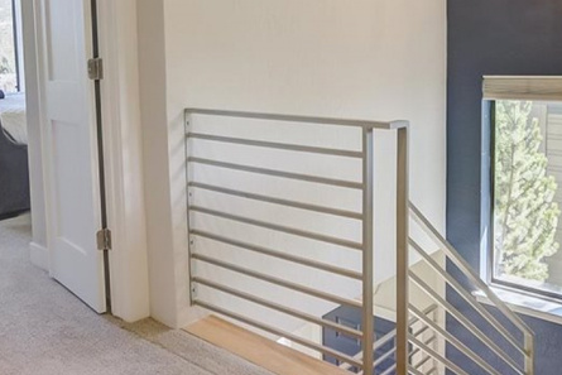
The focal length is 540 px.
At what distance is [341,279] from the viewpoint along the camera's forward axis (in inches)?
124

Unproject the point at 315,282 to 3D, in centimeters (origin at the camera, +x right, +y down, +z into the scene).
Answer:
(19, 48, 302)

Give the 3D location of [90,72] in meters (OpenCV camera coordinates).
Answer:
(-0.80, -0.49, 2.25)

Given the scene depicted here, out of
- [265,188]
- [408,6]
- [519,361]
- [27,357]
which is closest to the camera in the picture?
[27,357]

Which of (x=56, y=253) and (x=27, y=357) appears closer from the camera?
(x=27, y=357)

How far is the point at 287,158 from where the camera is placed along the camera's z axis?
106 inches

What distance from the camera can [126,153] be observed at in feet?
7.47

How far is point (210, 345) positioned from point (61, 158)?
1.12 metres

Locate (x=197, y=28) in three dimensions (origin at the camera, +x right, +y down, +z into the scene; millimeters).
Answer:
(-344, -666, 2170)

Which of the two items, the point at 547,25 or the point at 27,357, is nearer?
the point at 27,357

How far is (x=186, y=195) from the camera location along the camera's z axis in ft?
7.63

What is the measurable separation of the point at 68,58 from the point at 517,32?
2787 millimetres

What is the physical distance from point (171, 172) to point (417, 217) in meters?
0.99

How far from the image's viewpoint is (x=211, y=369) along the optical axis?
210 centimetres

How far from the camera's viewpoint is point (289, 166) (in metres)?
2.70

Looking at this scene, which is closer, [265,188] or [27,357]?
[27,357]

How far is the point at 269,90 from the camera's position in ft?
8.33

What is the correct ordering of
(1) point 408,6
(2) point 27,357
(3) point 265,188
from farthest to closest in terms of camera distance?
(1) point 408,6, (3) point 265,188, (2) point 27,357

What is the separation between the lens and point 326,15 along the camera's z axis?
2.75 m

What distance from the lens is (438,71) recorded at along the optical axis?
147 inches

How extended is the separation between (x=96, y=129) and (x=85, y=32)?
16.3 inches

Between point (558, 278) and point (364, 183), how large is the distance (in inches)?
106

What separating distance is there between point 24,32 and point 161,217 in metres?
1.34
